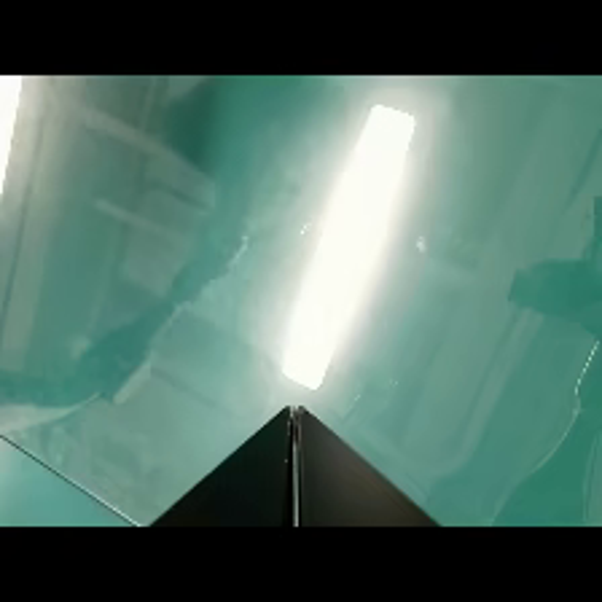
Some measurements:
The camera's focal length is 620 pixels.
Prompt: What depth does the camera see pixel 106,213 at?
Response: 50.5 cm

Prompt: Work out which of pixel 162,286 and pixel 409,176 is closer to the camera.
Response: pixel 409,176

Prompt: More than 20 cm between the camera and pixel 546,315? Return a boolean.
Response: true

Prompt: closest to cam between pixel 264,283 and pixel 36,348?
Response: pixel 264,283

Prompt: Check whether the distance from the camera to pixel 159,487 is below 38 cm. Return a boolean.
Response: false

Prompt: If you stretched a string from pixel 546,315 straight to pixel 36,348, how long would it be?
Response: 42.8 cm

